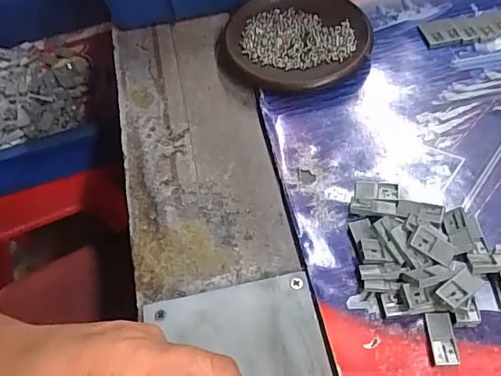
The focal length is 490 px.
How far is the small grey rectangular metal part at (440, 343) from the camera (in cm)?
25.7
